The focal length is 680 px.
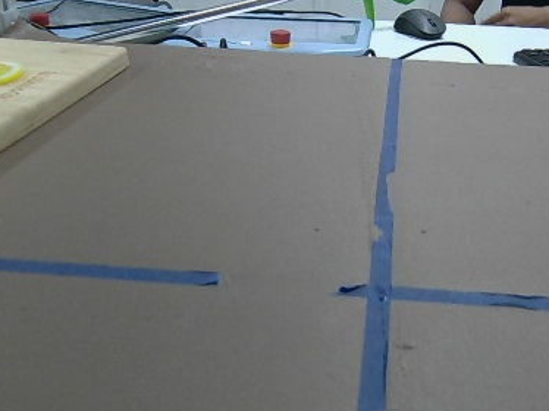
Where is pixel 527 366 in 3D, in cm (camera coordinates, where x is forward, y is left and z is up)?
(25.0, -9.7, -6.2)

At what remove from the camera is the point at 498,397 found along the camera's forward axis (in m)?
0.24

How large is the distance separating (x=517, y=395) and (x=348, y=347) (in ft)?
0.22

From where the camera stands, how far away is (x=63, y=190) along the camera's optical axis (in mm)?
393

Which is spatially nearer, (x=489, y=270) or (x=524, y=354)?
(x=524, y=354)

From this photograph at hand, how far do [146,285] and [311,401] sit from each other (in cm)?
10.2

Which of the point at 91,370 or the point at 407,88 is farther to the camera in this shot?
the point at 407,88

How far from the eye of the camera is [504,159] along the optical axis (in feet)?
1.42

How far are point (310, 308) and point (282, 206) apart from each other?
97mm

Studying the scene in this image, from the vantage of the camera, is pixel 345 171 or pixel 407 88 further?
pixel 407 88

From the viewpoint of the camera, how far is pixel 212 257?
1.070ft

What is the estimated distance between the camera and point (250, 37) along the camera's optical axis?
1034mm

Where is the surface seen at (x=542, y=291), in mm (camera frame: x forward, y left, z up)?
(296, -121, -39)

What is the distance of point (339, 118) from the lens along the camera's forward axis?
0.50 m

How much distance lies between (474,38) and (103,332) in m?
1.05

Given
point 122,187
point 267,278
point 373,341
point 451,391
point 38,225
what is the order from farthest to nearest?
point 122,187, point 38,225, point 267,278, point 373,341, point 451,391

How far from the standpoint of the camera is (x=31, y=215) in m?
0.37

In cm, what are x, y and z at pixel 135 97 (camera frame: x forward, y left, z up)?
(54.0, 10.6, 8.3)

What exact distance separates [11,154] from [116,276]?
0.17 meters

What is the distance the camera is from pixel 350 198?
382 millimetres

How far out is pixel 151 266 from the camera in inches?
12.59

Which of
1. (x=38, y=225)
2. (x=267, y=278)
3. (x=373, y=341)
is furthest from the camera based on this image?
(x=38, y=225)
